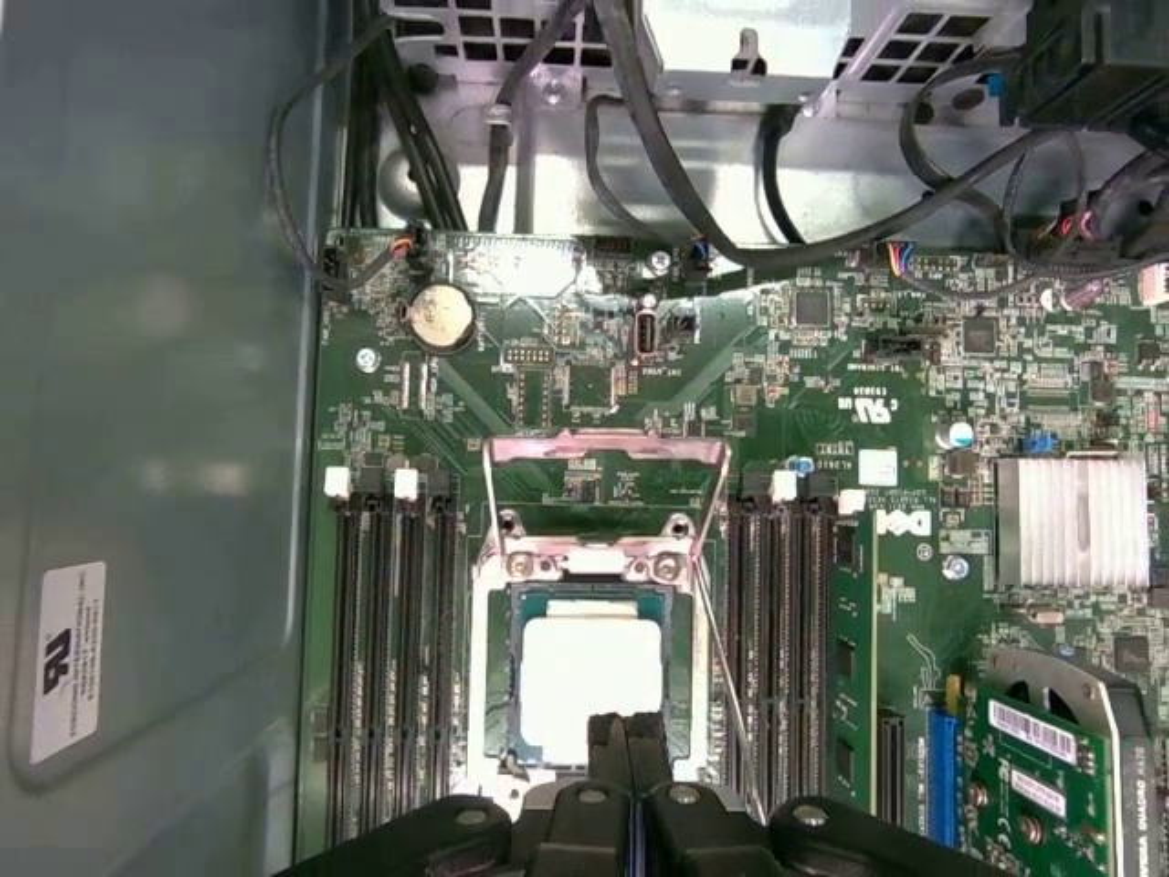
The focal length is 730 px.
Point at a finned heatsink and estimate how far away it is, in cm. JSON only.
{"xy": [1073, 530], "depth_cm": 23.4}
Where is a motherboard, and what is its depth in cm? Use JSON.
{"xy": [826, 512], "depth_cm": 23.1}
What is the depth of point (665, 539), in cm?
23.4
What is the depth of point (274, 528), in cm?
21.0
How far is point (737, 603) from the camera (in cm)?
23.4
